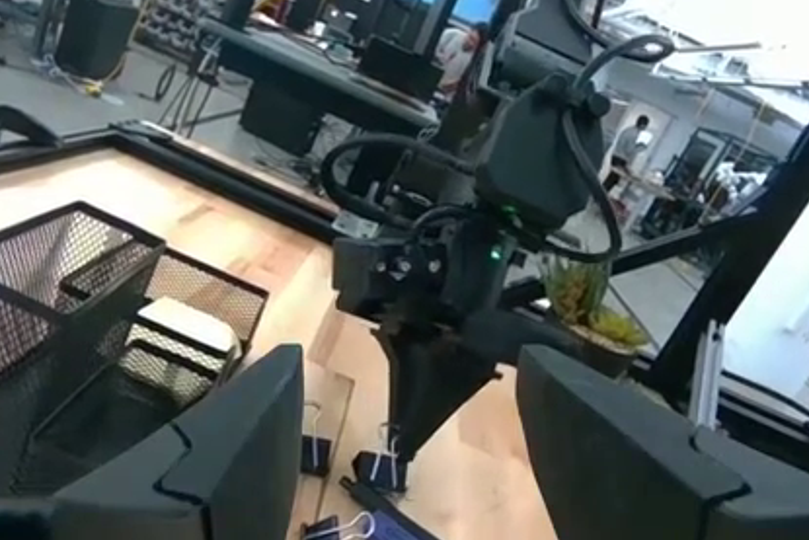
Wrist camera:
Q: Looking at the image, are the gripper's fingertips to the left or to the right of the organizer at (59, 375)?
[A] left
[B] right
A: B
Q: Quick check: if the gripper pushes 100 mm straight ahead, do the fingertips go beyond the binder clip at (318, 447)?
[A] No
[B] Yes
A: A
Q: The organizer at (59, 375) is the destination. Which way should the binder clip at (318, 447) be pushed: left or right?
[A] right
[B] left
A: B
